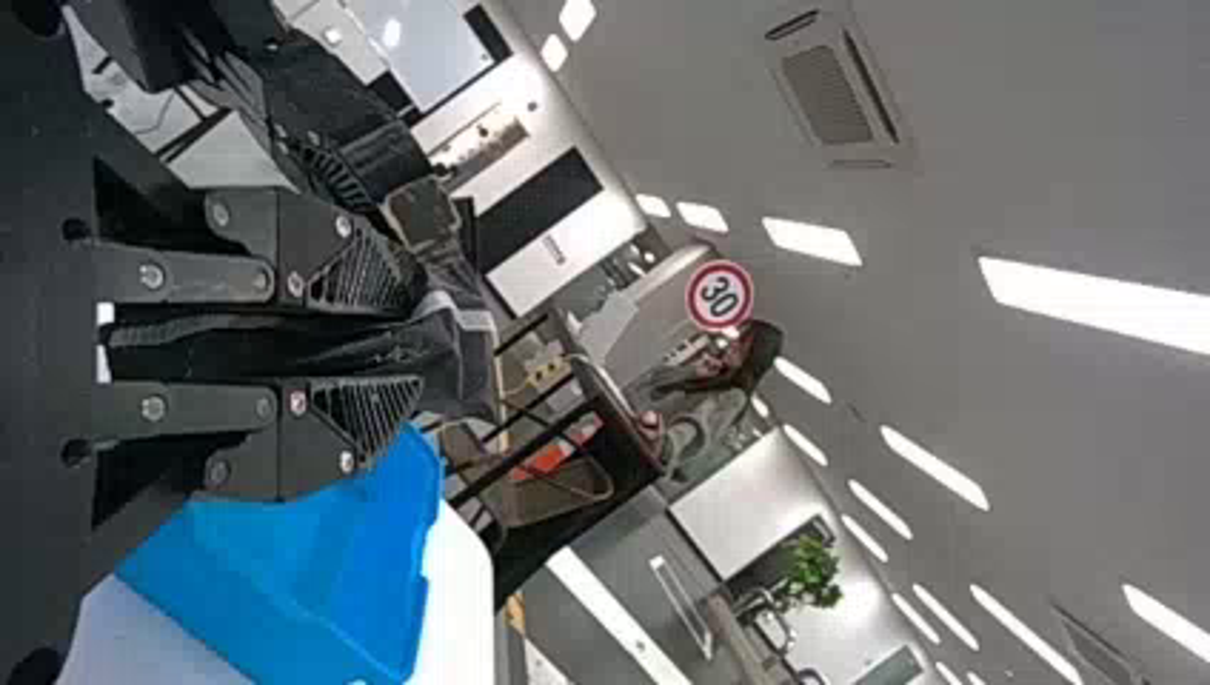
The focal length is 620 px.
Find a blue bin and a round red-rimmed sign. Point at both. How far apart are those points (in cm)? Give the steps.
Blue bin: at (263, 592), depth ≈ 33.4 cm
Round red-rimmed sign: at (720, 295), depth ≈ 384.2 cm
Offset across the image ≈ 94.7 cm
Depth offset = 384.2 - 33.4 = 350.8 cm
Distance = sqrt(offset across the image^2 + depth offset^2) = sqrt(94.7^2 + 350.8^2) = 363.4 cm
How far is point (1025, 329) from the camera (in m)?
2.960
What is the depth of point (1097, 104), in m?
2.004
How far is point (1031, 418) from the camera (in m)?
3.332
